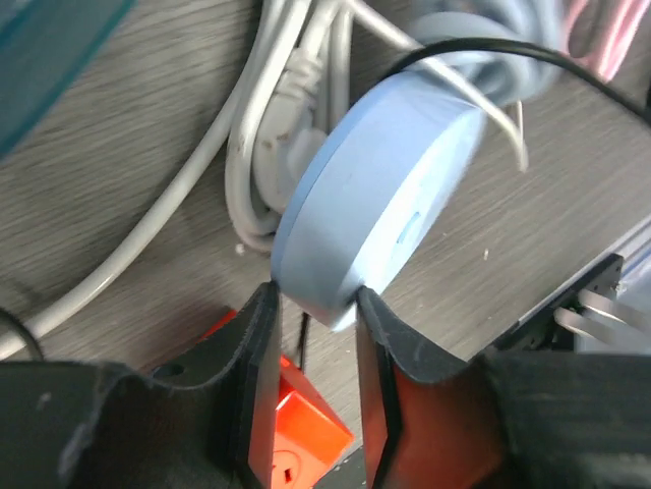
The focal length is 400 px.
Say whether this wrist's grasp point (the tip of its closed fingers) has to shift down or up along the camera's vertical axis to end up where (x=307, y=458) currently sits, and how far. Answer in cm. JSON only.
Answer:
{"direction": "down", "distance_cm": 6.7}

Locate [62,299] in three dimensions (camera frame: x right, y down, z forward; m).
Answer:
(-0.095, 0.019, 0.142)

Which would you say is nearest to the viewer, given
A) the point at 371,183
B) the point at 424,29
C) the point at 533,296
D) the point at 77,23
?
the point at 77,23

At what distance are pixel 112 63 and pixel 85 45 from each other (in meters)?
0.072

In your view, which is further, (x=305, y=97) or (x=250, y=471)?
(x=305, y=97)

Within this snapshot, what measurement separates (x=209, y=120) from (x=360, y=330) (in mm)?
100

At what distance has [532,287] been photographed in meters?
0.344

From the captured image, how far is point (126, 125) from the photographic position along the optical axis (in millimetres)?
136

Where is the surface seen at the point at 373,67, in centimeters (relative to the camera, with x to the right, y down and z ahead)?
(2.1, -8.1, 18.0)

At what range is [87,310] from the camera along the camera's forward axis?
0.151 m

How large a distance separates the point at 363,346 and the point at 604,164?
1.139 feet

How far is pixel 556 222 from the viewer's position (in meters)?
0.326

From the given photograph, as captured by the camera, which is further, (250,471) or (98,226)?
(98,226)

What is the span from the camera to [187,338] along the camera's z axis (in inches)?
7.03

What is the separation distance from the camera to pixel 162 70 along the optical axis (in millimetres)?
136

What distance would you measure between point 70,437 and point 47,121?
0.128 metres

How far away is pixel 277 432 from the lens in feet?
0.299

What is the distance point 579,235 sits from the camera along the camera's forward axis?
357 mm

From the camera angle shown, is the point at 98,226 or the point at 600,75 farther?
the point at 600,75

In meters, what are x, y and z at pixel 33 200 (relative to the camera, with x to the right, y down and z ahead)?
(-0.096, -0.015, 0.129)

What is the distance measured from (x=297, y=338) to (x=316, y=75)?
0.132 metres

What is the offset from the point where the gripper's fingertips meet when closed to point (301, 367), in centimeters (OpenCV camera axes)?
(-1.0, 4.8, 7.0)

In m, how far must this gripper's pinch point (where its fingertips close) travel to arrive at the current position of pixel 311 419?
0.047

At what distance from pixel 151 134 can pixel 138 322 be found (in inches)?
2.98

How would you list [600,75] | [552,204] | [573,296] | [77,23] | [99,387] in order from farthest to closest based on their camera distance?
1. [573,296]
2. [552,204]
3. [600,75]
4. [77,23]
5. [99,387]

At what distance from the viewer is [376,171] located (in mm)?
114

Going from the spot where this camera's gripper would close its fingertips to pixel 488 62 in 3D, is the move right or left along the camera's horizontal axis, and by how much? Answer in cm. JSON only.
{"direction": "right", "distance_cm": 5.8}
